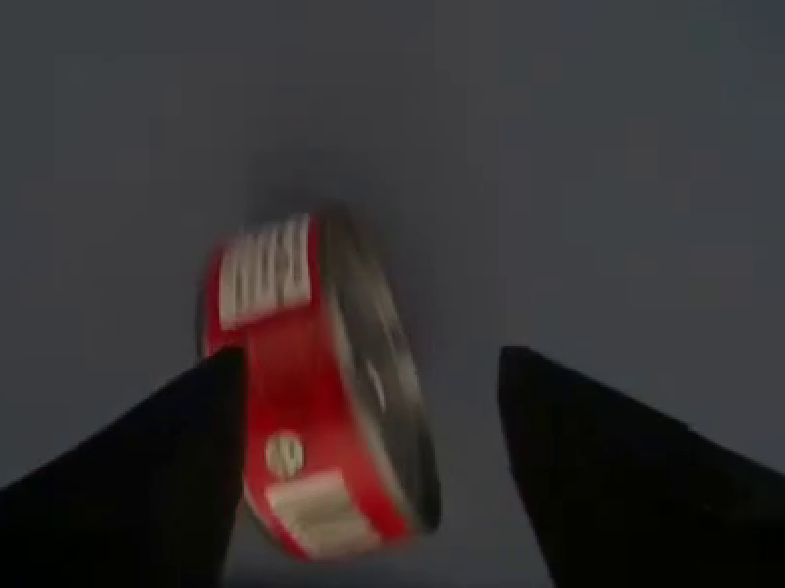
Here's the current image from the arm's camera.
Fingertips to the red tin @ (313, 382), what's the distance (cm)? About 1.9 cm
